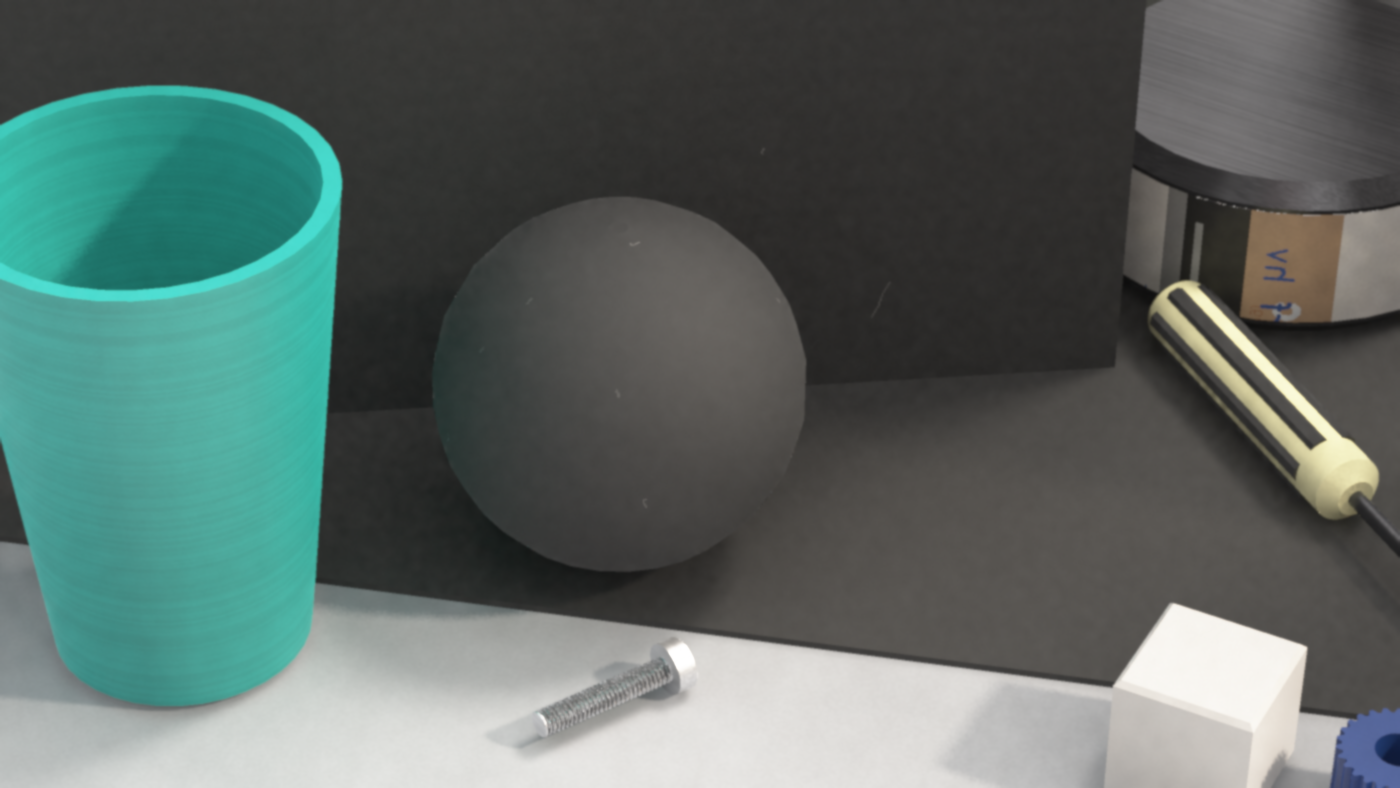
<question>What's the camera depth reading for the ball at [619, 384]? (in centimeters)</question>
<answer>Roughly 63.7 centimeters</answer>
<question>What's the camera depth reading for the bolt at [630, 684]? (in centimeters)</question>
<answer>Roughly 64.7 centimeters</answer>
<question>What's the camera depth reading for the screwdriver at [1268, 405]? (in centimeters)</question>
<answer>Roughly 70.2 centimeters</answer>
